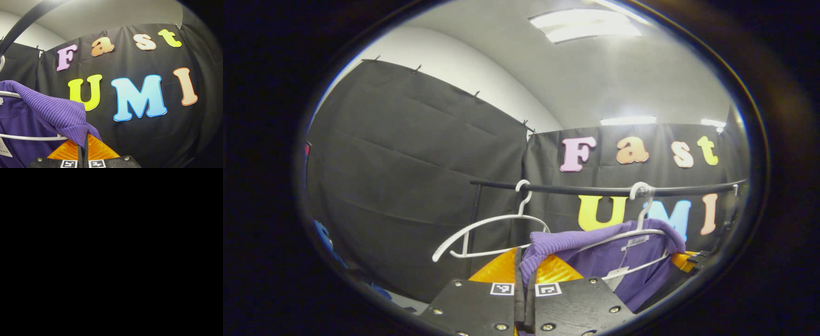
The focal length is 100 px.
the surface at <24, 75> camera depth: 0.874 m
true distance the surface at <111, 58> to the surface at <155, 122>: 0.637 m
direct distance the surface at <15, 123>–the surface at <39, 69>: 1.175 m
